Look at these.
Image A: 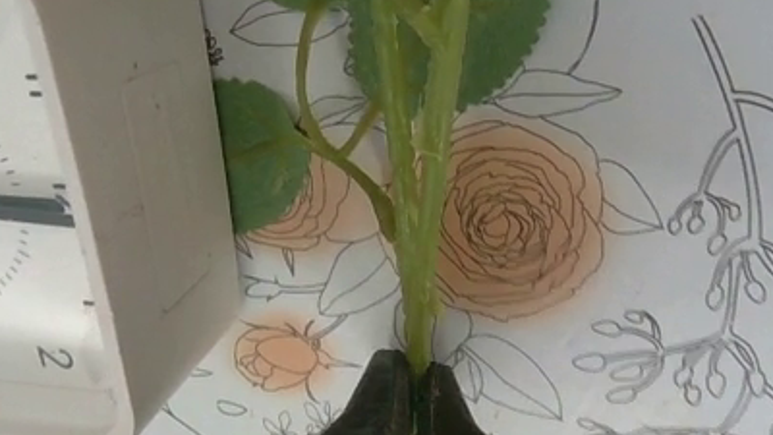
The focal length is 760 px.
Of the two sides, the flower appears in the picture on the right.
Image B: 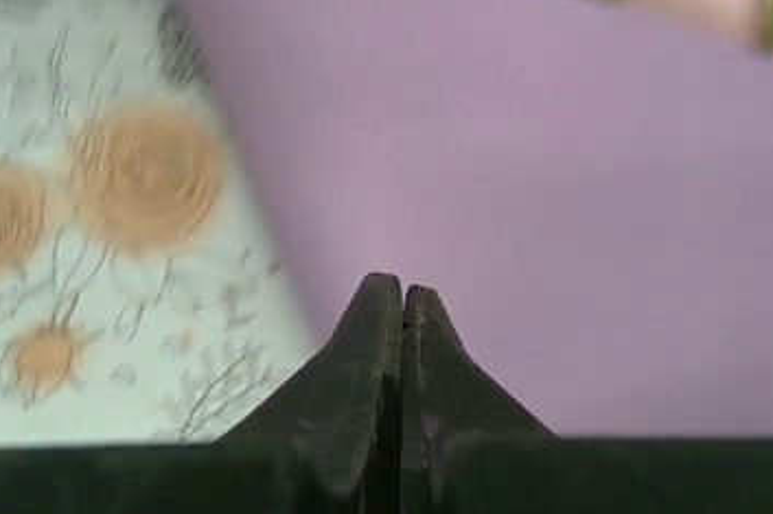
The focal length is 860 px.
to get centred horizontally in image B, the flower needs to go right.
